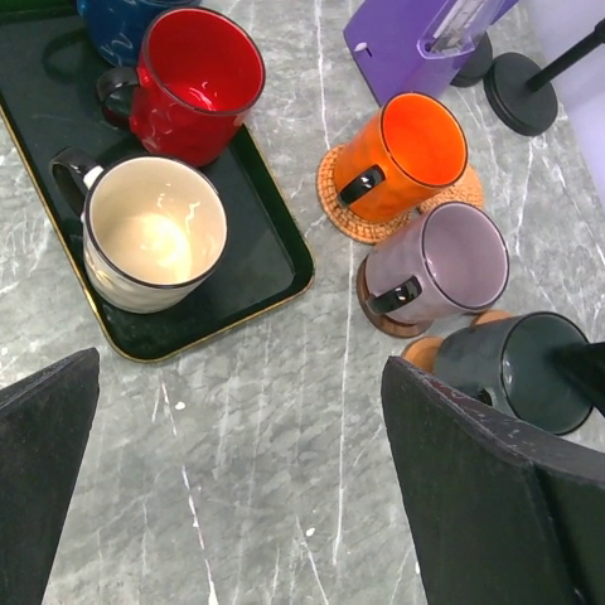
How far left or right should I steer the arm to line up with the black tray near column 261, row 240? Tell me briefly.

From here, 5mm right.

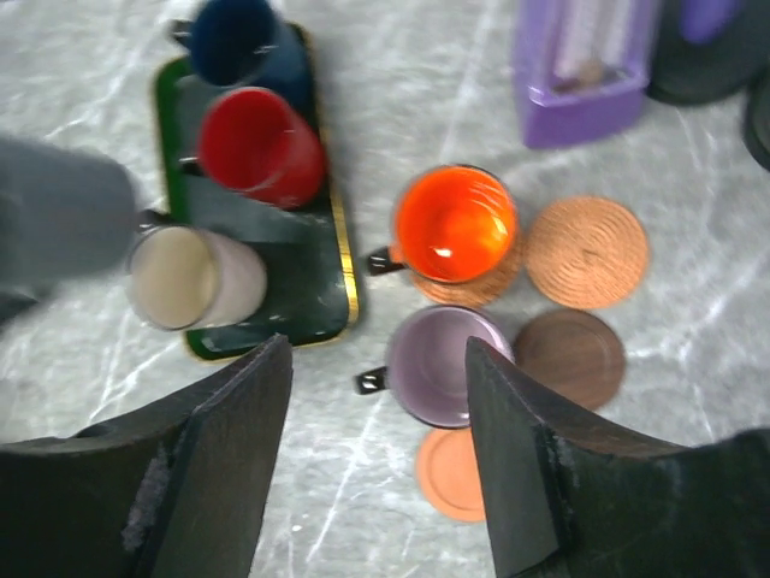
How far left or right should I steer the arm to line up with the dark brown coaster near column 568, row 357? Tell me briefly.

From here, 151mm right.

